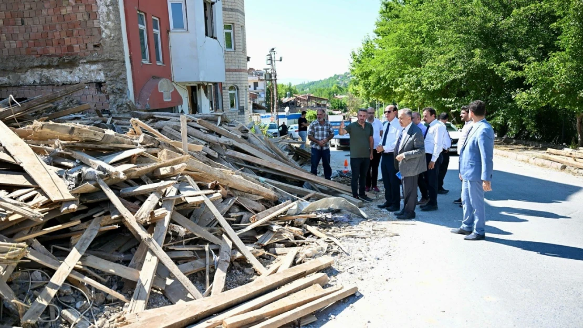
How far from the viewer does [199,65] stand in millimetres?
14875

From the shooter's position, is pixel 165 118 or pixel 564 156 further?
pixel 564 156

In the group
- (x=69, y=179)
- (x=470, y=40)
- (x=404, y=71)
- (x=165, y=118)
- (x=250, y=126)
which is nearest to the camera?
(x=69, y=179)

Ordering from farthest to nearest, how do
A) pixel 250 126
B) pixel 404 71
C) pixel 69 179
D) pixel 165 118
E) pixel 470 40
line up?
pixel 404 71 → pixel 470 40 → pixel 250 126 → pixel 165 118 → pixel 69 179

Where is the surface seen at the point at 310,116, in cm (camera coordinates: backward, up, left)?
(-6831, 834, -325)

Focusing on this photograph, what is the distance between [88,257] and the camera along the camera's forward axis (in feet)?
13.8

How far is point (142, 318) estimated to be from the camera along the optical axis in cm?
356

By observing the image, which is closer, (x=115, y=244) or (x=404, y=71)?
(x=115, y=244)

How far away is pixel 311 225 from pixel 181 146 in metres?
2.56

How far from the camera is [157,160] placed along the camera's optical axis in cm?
580

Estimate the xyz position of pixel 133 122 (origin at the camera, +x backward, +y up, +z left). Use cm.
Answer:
(-688, 74, 278)

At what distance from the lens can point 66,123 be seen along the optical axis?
21.8 feet

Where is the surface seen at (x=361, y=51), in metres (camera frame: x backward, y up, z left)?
(-34.34, 9.86, -6.15)

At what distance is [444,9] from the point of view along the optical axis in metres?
19.3

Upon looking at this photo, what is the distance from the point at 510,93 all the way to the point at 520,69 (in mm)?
1318

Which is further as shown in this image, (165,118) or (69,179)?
(165,118)

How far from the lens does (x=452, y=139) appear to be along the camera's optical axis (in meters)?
16.7

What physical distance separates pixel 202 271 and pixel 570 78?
1286 centimetres

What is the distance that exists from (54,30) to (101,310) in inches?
346

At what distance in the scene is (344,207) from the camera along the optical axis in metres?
7.28

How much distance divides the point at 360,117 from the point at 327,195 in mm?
1781

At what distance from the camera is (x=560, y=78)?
40.4 feet

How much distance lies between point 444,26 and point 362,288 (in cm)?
1774
